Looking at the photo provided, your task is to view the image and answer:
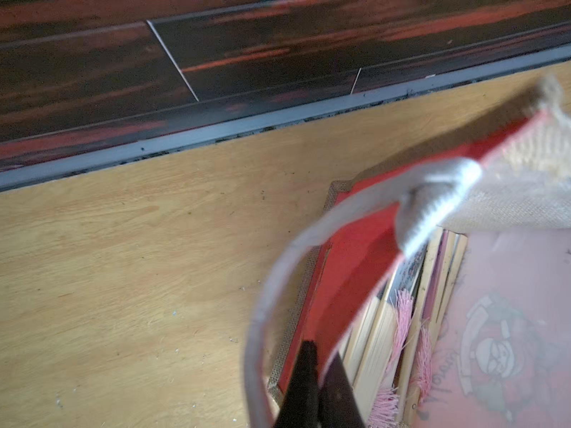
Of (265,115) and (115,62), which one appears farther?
(265,115)

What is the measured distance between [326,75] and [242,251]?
24.3cm

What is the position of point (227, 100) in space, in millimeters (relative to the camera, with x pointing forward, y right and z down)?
(318, -71, -135)

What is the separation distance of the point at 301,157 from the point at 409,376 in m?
0.287

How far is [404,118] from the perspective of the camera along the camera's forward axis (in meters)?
0.359

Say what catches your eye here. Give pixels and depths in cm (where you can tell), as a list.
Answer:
- bamboo sticks (382,334): 22.8 cm
- red side panel (353,259)

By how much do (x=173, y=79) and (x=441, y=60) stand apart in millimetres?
360

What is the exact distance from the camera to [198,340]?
312mm

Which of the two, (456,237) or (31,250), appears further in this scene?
(31,250)

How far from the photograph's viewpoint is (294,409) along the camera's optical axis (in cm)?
6.0

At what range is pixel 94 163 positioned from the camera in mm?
360

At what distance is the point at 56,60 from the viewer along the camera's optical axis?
0.755ft

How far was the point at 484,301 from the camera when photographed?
0.219 metres

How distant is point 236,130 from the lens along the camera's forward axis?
1.190 ft

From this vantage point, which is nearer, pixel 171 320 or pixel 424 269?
pixel 424 269

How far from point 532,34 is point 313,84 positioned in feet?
1.128

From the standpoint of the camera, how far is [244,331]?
0.311 metres

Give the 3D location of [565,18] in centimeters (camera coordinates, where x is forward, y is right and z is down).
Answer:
(30.0, 40.1, -26.5)
